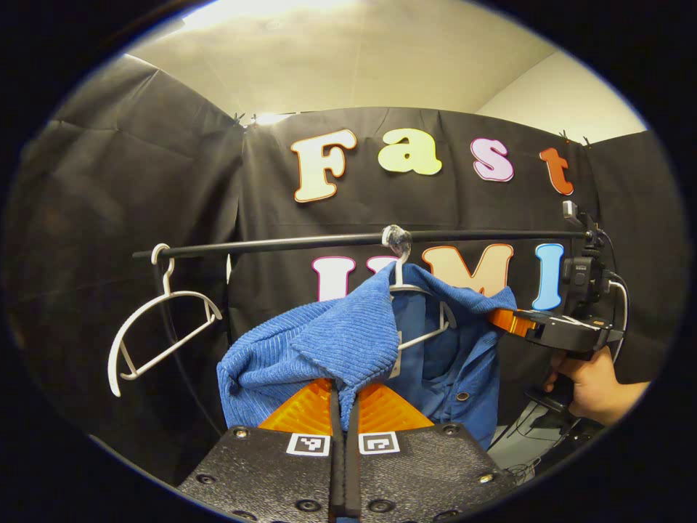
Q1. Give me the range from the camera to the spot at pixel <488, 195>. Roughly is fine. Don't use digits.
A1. Sixty-seven centimetres

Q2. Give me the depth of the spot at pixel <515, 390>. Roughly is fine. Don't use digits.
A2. Sixty centimetres

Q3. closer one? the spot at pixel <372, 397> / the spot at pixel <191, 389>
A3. The spot at pixel <372, 397>

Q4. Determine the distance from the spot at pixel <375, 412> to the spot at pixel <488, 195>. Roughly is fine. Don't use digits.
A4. Eighty-three centimetres

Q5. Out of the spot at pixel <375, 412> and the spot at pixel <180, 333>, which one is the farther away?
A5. The spot at pixel <180, 333>

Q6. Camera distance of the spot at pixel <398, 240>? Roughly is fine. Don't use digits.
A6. Thirty-one centimetres

